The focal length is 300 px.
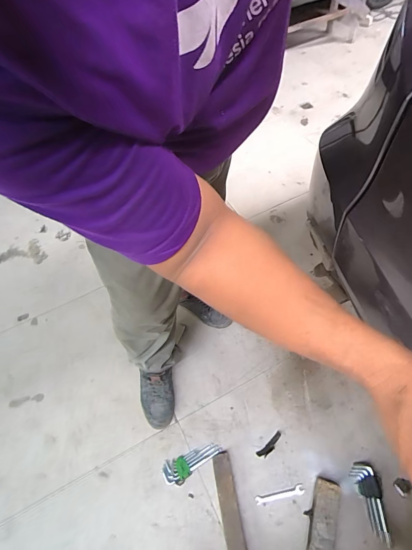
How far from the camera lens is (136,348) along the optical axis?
743mm

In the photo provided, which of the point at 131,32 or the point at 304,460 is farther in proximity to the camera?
the point at 304,460

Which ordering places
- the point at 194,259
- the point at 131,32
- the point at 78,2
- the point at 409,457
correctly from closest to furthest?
the point at 78,2, the point at 131,32, the point at 409,457, the point at 194,259

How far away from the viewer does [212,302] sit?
0.305 m

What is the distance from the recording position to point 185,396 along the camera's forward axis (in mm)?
949

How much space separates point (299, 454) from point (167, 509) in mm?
384

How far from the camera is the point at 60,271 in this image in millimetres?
1266

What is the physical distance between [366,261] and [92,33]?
0.653 meters

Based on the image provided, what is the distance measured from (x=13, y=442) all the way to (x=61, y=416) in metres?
0.138

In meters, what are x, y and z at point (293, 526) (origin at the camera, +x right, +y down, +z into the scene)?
(0.221, 0.640, 0.764)

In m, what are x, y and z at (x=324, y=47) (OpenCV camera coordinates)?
(0.805, -1.537, 2.034)

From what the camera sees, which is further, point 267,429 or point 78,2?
point 267,429

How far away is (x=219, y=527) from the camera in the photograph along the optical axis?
0.768m

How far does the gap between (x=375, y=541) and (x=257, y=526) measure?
28.4 cm

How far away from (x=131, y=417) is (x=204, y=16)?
991 mm

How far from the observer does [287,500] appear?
78.9 cm

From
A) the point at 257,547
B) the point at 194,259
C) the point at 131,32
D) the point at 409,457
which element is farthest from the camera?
the point at 257,547

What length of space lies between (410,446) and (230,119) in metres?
0.370

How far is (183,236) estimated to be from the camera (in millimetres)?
274

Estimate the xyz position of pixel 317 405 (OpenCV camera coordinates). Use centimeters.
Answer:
(33.6, 39.2, 90.2)

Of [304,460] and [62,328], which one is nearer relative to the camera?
[304,460]

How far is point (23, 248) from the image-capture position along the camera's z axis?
1.364 m

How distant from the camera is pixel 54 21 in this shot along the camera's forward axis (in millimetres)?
148
